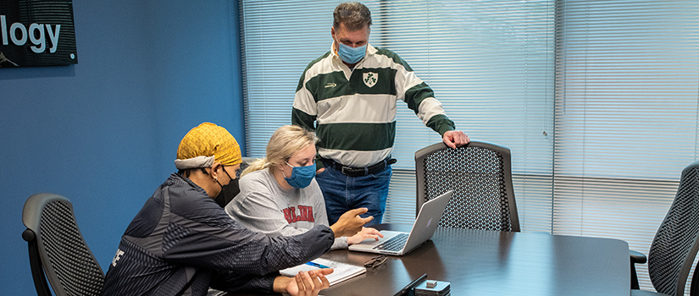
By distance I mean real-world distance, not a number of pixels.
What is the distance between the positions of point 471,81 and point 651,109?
106cm

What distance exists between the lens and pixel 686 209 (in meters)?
2.11

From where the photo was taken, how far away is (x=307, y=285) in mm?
1587

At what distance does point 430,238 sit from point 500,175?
21.7 inches

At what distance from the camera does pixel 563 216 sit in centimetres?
369

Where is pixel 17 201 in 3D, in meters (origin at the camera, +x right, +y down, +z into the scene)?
(-1.54, 0.25, 2.71)

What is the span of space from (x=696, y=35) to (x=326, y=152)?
2.16 m

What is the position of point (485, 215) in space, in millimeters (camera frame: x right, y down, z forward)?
(623, 310, 2676)

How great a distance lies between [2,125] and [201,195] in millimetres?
1474

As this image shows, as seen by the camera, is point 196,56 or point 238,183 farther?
point 196,56

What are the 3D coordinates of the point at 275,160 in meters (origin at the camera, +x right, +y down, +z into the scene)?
(-0.29, 0.05, 2.29)

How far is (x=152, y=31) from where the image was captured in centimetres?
349

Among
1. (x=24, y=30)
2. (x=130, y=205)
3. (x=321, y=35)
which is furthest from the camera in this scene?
(x=321, y=35)

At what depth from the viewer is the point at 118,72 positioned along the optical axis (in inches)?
128

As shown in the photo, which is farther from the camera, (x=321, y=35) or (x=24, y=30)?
(x=321, y=35)

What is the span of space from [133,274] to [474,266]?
3.53ft

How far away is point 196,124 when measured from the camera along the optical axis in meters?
3.92

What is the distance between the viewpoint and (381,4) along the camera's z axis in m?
3.90

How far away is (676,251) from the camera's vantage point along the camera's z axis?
2.11 m

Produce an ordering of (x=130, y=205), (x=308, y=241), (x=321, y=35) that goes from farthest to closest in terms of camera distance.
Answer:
(x=321, y=35)
(x=130, y=205)
(x=308, y=241)

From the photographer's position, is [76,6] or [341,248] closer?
[341,248]

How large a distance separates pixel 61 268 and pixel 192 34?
246 centimetres

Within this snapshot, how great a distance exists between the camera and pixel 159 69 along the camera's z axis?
3.56 m
